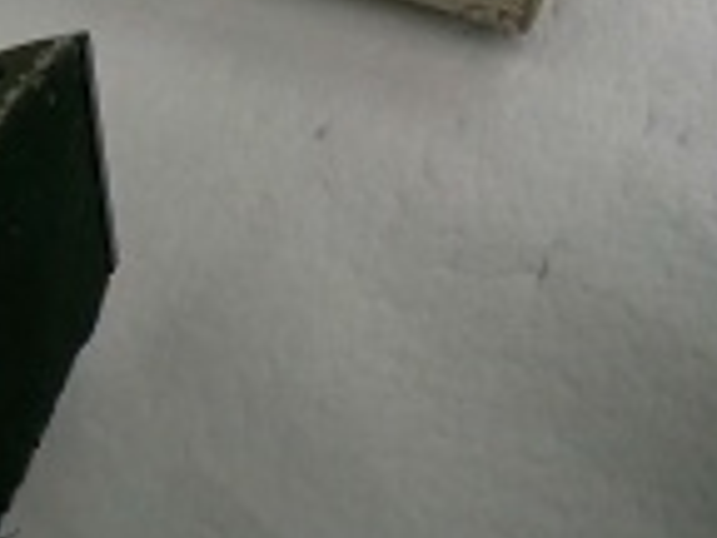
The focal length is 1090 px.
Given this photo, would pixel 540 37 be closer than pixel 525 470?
No

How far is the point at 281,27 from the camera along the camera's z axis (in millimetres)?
126

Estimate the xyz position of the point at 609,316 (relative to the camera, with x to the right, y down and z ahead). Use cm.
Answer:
(2.6, 0.5, 11.2)

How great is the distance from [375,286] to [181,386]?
2.2cm

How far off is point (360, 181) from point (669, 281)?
34mm

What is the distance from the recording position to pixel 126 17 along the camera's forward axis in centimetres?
12.6

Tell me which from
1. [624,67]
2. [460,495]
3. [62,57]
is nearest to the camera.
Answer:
[62,57]

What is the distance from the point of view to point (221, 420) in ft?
0.35

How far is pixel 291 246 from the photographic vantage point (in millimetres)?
114

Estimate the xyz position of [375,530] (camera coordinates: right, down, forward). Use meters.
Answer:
(0.002, 0.024, 0.103)

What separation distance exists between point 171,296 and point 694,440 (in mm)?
54

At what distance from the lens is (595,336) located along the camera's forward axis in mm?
111

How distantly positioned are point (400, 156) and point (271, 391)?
0.03 metres

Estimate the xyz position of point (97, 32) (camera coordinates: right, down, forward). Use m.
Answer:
(-0.030, -0.028, 0.125)

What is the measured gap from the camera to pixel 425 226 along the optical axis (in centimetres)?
11.5

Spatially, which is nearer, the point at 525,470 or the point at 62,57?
the point at 62,57

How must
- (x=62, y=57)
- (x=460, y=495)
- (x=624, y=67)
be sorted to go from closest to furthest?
(x=62, y=57), (x=460, y=495), (x=624, y=67)

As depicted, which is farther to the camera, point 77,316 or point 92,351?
point 92,351

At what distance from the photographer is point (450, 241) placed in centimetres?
11.5

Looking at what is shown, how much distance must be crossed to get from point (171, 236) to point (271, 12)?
3.1cm

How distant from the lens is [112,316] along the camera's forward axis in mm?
111

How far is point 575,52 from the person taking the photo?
0.410 feet
